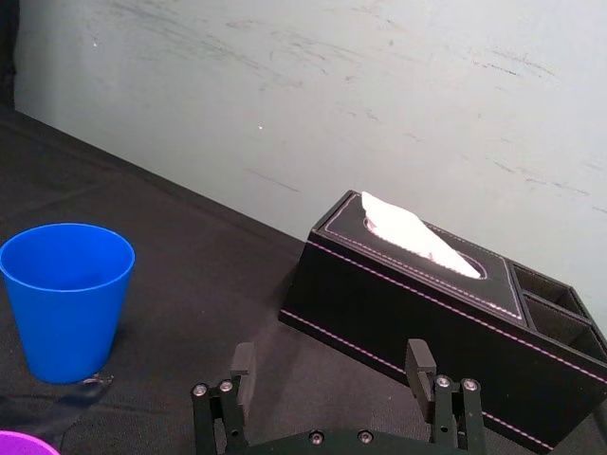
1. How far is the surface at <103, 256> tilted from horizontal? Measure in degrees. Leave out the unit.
82
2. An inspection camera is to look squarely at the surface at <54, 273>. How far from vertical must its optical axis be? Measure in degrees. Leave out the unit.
75
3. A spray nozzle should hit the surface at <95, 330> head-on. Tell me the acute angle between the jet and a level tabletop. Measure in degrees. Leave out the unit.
7
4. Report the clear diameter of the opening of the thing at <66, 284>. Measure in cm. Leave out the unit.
6.1
